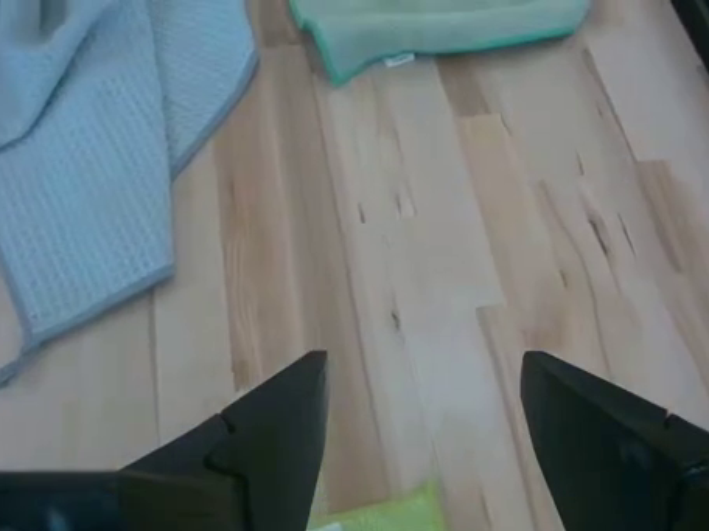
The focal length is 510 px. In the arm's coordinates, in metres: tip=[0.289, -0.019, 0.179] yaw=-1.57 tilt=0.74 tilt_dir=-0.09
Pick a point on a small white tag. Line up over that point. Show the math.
Small white tag: at (401, 59)
Where the gripper would land: (369, 439)
Gap right in the picture ≈ 0.022 m
Gap up in the picture ≈ 0.285 m
Picture right, in the arm's axes = (cos(yaw), sin(yaw)) = (cos(-1.57), sin(-1.57)) = (0.001, -1.000)
Picture up, in the arm's axes = (-sin(yaw), cos(yaw)) = (1.000, 0.001)
Move = gap right · picture right + gap up · picture up = 0.022 · (0.001, -1.000) + 0.285 · (1.000, 0.001) = (0.285, -0.022) m
New position = tip + move = (0.289, -0.019) + (0.285, -0.022) = (0.574, -0.041) m
Length of the move = √(0.285² + (-0.022)²) = 0.286 m
Lined up before the move (within 0.02 m)? 0.286 ≥ 0.02, so no
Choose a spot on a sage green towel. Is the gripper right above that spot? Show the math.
Sage green towel: at (364, 30)
Where the gripper would land: (369, 439)
Gap right in the picture ≈ -0.008 m
Gap up in the picture ≈ 0.293 m
Picture right, in the arm's axes = (cos(yaw), sin(yaw)) = (cos(-1.57), sin(-1.57)) = (0.001, -1.000)
Picture up, in the arm's axes = (-sin(yaw), cos(yaw)) = (1.000, 0.001)
Move = gap right · picture right + gap up · picture up = -0.008 · (0.001, -1.000) + 0.293 · (1.000, 0.001) = (0.293, 0.008) m
New position = tip + move = (0.289, -0.019) + (0.293, 0.008) = (0.582, -0.011) m
Length of the move = √(0.293² + 0.008²) = 0.293 m
Lined up (within 0.02 m)? 0.293 ≥ 0.02, so no
